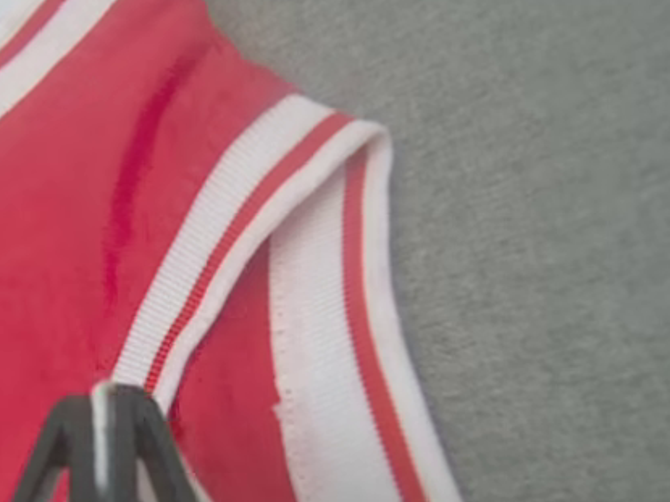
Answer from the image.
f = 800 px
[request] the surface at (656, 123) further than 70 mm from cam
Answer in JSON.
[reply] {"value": true}
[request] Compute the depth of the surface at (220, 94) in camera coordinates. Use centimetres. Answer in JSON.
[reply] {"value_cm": 15.1}
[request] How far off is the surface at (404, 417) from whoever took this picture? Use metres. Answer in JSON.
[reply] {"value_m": 0.130}
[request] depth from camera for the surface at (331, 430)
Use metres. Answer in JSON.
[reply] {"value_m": 0.130}
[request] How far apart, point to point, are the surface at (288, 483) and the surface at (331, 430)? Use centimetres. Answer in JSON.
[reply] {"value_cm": 1.1}
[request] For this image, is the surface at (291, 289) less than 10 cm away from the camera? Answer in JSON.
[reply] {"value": false}
